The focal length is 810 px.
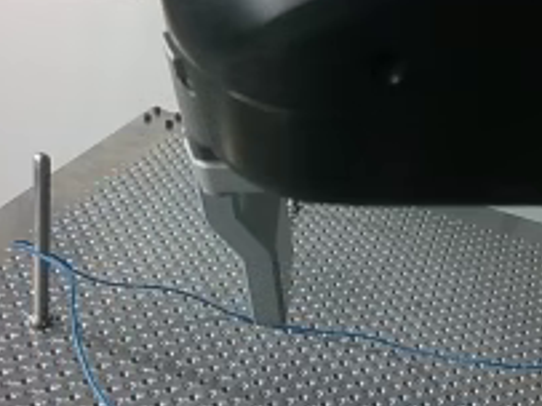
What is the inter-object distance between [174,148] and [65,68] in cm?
74.6

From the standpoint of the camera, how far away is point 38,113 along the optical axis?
1777 millimetres

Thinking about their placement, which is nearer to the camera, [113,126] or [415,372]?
[415,372]

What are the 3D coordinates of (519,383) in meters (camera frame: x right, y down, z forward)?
(0.230, 0.167, 0.726)

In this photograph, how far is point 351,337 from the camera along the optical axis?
2.461 ft

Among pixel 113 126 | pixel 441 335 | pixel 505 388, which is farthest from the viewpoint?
pixel 113 126

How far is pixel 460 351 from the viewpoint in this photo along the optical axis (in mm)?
757

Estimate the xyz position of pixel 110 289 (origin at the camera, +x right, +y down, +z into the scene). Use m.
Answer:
(-0.146, 0.080, 0.765)

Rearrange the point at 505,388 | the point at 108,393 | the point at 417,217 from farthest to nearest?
the point at 417,217 → the point at 505,388 → the point at 108,393

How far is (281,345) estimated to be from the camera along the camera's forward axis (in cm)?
72.5

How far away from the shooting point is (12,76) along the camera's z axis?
175.9 centimetres

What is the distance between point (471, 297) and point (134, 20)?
0.999 m

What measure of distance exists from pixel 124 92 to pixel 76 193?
0.806 metres

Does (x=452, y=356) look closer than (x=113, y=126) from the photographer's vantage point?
Yes

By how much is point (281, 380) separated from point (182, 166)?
1.284 feet

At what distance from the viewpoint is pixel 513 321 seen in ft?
2.672

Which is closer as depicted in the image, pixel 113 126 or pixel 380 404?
pixel 380 404

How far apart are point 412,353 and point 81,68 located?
115.0 centimetres

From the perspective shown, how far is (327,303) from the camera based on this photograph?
79.5 centimetres

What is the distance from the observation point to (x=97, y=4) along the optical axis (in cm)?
162.2

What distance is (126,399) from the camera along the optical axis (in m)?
0.641

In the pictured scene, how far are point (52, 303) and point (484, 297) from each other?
434mm

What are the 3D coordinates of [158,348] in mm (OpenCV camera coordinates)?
(-95, 124, 701)
